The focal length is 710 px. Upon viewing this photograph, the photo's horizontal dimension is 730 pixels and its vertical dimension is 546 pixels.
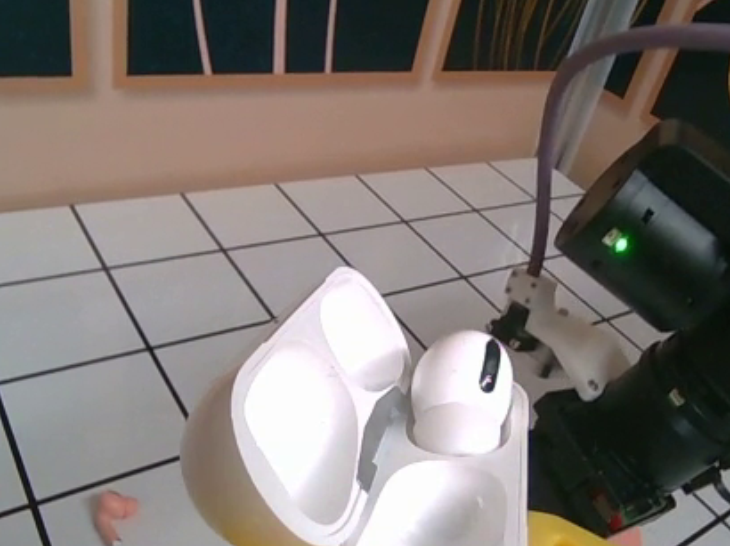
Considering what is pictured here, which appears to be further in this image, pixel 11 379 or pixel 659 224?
pixel 11 379

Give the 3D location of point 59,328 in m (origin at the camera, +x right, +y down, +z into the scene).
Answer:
(-0.215, 0.039, 0.506)

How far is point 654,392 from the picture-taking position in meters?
0.30

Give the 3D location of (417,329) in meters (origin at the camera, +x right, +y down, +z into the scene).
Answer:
(0.044, 0.048, 0.586)

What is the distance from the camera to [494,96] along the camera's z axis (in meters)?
0.87

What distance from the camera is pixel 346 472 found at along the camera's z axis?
8.3 centimetres

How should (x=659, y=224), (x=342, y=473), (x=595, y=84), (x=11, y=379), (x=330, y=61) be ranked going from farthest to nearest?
1. (x=595, y=84)
2. (x=330, y=61)
3. (x=11, y=379)
4. (x=659, y=224)
5. (x=342, y=473)

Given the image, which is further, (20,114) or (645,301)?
(20,114)

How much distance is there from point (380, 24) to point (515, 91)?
242 millimetres

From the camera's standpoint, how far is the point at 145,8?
1.919ft

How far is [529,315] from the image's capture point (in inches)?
14.08

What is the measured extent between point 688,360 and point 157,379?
13.39 inches

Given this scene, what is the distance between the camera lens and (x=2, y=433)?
42.5 cm

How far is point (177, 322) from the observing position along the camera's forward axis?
21.07 inches

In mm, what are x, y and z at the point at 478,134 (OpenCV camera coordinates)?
(144, -175, 891)

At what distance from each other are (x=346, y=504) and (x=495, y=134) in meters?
0.88

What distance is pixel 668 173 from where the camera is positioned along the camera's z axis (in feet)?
0.84

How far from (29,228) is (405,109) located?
0.41 m

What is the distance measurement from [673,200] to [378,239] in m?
0.44

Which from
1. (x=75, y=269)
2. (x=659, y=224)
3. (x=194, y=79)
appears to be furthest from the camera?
(x=194, y=79)

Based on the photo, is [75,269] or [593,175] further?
[593,175]

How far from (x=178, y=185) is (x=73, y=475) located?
1.143 feet

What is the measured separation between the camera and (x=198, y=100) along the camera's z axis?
0.66m
